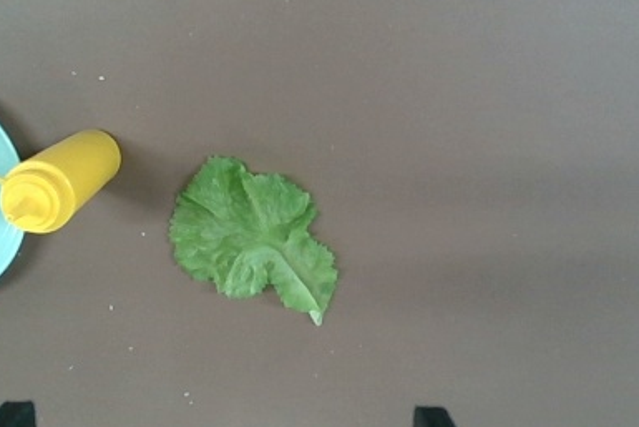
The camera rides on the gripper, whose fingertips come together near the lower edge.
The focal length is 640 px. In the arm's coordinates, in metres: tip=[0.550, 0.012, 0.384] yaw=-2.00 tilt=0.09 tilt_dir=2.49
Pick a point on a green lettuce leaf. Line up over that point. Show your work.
Green lettuce leaf: pixel (249, 235)
Where the gripper would land: (264, 166)
Gap right in the image ≈ -0.013 m
Gap up in the image ≈ -0.059 m
Image right, in the arm's axes = (cos(yaw), sin(yaw)) = (cos(-2.00), sin(-2.00)) = (-0.416, -0.909)
Image up, in the arm's axes = (-sin(yaw), cos(yaw)) = (0.909, -0.416)
Move = gap right × image right + gap up × image up = -0.013 × (-0.416, -0.909) + (-0.059) × (0.909, -0.416) = (-0.048, 0.036) m
Target = tip + move = (0.550, 0.012) + (-0.048, 0.036) = (0.502, 0.048) m
Length of the move = √((-0.048)² + 0.036²) = 0.060 m
Lined up to begin with (within 0.02 m)? 0.060 ≥ 0.02, so no
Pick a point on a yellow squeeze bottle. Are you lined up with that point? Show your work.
Yellow squeeze bottle: pixel (62, 183)
Where the gripper would land: (264, 166)
Gap right in the image ≈ -0.125 m
Gap up in the image ≈ 0.013 m, after correcting for the viewing angle (in raw pixels, the point is below the landing spot)
Image right, in the arm's axes = (cos(yaw), sin(yaw)) = (cos(-2.00), sin(-2.00)) = (-0.416, -0.909)
Image up, in the arm's axes = (-sin(yaw), cos(yaw)) = (0.909, -0.416)
Move = gap right × image right + gap up × image up = -0.125 × (-0.416, -0.909) + 0.013 × (0.909, -0.416) = (0.064, 0.108) m
Target = tip + move = (0.550, 0.012) + (0.064, 0.108) = (0.614, 0.120) m
Length of the move = √(0.064² + 0.108²) = 0.126 m
Lined up (within 0.02 m)? 0.126 ≥ 0.02, so no
